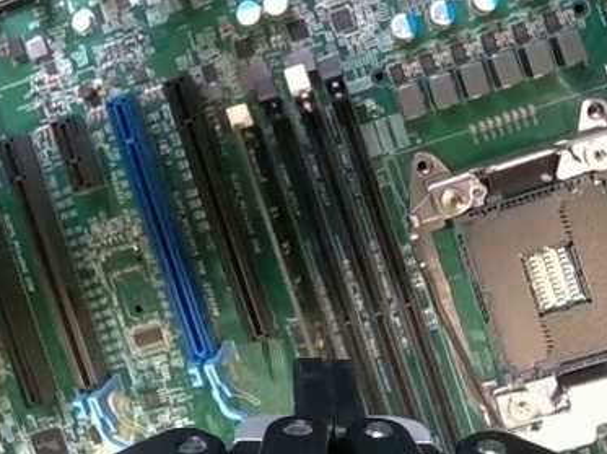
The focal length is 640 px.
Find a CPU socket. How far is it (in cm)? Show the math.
Position in the image: (560, 285)
Opposite edges: (516, 157), (606, 425)
Size in pixels = sqrt((606 - 516)^2 + (425 - 157)^2) = 283 px
Actual size: about 8.8 cm
Distance from the camera = focal length * actual size / size in pixels = 640 * 8.8 / 283 = 19.9 cm
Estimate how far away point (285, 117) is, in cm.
20.8
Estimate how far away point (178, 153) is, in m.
0.22
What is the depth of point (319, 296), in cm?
21.2
